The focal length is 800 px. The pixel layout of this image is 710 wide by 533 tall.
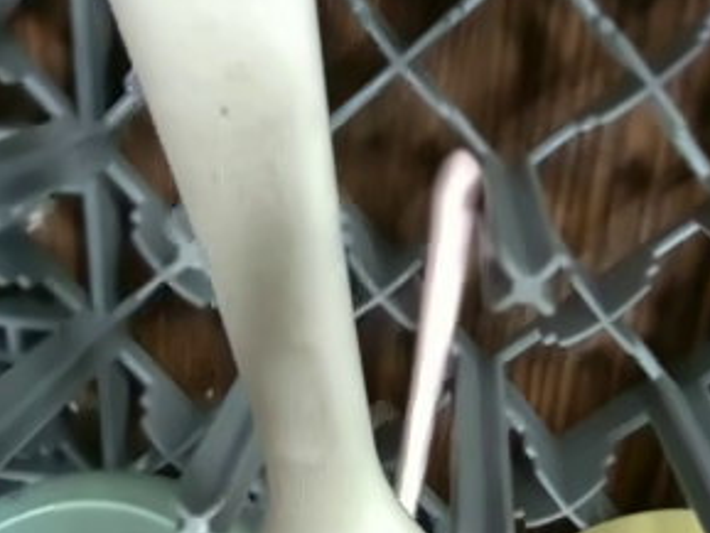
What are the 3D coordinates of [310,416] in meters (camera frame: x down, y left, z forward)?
(0.016, 0.005, 0.082)

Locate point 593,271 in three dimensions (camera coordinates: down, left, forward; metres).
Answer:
(0.002, -0.063, 0.210)

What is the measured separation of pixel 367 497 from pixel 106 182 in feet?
0.49

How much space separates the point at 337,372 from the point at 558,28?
0.14m

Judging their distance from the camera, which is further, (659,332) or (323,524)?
(659,332)

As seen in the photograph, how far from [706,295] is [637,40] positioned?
0.07 metres

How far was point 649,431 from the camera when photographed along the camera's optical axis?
0.21 meters

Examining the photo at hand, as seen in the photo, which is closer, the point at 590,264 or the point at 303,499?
the point at 303,499

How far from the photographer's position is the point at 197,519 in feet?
0.47

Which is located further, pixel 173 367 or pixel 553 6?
pixel 173 367

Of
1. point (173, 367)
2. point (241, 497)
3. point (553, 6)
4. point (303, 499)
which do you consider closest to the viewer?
point (303, 499)

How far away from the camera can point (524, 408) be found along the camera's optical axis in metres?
0.22

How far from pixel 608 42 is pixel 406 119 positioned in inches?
1.97

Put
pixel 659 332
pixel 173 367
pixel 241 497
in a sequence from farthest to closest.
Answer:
pixel 173 367 → pixel 659 332 → pixel 241 497

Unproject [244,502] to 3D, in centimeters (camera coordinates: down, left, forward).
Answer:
(5.0, 2.3, 16.6)

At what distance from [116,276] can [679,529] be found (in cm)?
16.3

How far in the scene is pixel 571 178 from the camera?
0.667 feet

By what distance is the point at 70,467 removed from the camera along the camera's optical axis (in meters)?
0.24

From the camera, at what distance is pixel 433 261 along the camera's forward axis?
0.18 meters

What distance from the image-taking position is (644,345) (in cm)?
20.4

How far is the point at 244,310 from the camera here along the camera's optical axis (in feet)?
0.25

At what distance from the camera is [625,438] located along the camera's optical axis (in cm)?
21.6

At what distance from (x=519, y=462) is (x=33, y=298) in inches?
5.71
